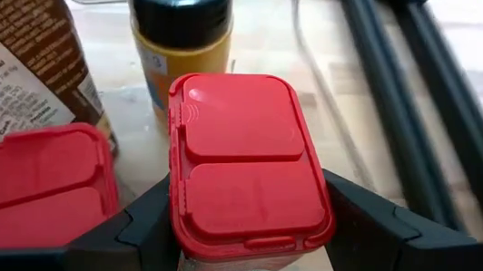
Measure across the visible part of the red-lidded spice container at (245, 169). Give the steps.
True span ≈ 4.5 cm
Opposite edges: (170, 186), (323, 177)
Apparent span = √((323 - 170)² + (186 - 177)²) = 153 px
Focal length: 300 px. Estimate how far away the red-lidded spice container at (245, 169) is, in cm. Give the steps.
Distance = focal length · true span / apparent span = 300 · 4.5 / 153 = 8.8 cm
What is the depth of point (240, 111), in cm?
9.4
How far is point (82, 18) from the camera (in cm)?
25.3
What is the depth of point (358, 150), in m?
0.218
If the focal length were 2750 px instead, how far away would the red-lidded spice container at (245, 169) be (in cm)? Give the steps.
Distance = focal length · true span / apparent span = 2750 · 4.5 / 153 = 80.9 cm
